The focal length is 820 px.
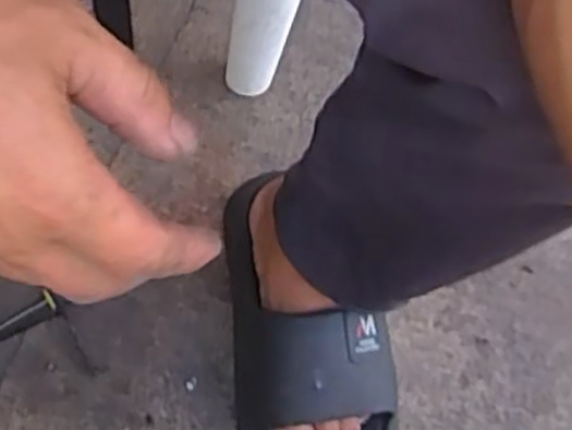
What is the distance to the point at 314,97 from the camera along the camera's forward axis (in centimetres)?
78.7

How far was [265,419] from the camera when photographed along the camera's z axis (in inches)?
24.47

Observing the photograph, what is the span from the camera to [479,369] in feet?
2.31

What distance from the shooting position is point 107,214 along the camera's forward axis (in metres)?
0.23

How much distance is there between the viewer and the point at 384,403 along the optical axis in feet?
2.07

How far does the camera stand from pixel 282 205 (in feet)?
1.94

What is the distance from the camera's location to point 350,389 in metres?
0.62

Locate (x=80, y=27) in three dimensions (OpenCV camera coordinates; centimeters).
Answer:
(-5.9, -5.4, 22.9)

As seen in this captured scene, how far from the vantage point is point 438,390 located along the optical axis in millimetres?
690

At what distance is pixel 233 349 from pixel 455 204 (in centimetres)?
29.7

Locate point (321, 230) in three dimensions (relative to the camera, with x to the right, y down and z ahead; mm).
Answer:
(18, 10, 555)

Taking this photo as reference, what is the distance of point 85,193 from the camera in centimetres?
22.5

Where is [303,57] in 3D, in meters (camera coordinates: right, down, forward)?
(0.010, -0.146, 0.796)
